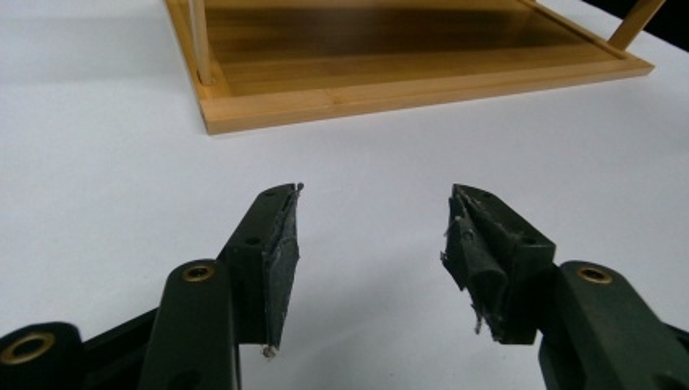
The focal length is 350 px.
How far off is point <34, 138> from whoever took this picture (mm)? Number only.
172
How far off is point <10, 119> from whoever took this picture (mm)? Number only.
178
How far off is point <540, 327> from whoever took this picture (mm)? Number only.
73
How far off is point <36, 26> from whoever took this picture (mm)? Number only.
238
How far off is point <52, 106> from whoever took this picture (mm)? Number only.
190
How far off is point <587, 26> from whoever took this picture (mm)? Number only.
471
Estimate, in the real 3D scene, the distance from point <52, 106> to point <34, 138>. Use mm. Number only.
28
